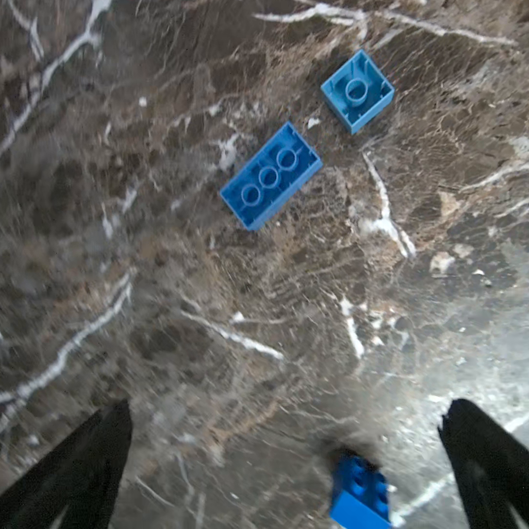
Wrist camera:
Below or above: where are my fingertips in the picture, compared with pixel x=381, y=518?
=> above
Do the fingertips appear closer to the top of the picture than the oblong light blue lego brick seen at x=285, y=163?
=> no
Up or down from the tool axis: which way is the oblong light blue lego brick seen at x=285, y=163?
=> up
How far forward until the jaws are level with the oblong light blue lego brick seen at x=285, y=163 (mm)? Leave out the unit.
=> 150
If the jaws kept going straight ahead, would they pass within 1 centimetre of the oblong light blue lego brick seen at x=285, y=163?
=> no
